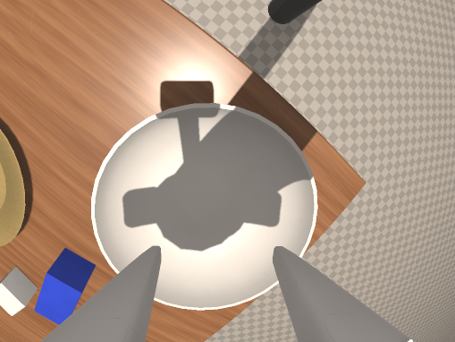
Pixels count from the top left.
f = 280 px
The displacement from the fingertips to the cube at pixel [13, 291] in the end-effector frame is 220 millimetres left, 115 millimetres down and 64 millimetres forward.
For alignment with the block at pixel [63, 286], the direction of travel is left.
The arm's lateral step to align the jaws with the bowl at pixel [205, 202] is 6 millimetres left.
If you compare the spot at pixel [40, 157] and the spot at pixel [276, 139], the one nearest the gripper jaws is the spot at pixel [276, 139].
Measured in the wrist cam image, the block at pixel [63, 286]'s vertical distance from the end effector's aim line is 80 millimetres down.
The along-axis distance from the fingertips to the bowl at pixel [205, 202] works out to 102 millimetres.
